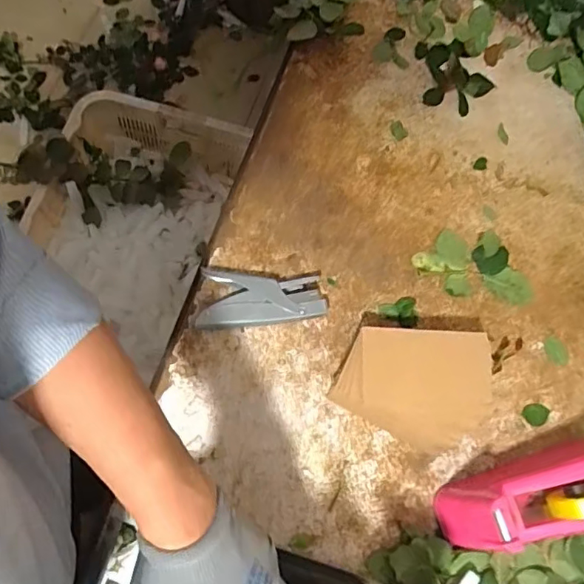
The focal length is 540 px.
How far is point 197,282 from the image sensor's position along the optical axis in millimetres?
643

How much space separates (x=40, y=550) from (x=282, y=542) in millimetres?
285

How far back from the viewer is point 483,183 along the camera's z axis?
0.733m

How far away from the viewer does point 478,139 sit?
0.752m

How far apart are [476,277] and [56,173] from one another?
884mm

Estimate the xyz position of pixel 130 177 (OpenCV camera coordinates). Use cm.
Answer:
(-37.2, -26.3, 121.9)

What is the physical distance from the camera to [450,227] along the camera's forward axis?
0.706m

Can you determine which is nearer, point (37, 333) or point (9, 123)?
point (37, 333)

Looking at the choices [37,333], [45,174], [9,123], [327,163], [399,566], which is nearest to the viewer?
[37,333]

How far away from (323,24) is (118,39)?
104.9cm

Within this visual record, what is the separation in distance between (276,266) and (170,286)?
0.580 metres

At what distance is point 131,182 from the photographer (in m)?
1.228

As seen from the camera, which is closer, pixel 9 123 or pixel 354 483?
pixel 354 483

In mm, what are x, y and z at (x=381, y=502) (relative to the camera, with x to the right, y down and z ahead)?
(98, 231, 595)

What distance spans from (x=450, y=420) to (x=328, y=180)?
334mm

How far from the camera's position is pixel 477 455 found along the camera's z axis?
62.1cm

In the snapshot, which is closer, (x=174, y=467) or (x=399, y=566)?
(x=174, y=467)

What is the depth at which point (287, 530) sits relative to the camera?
575 millimetres

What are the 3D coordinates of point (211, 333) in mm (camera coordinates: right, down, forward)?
(-95, 49, 625)

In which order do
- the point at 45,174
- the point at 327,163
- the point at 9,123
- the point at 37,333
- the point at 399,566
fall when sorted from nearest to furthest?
1. the point at 37,333
2. the point at 399,566
3. the point at 327,163
4. the point at 45,174
5. the point at 9,123

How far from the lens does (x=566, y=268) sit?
2.325 ft

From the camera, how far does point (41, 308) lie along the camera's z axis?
0.320 metres

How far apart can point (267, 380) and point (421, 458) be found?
7.67 inches
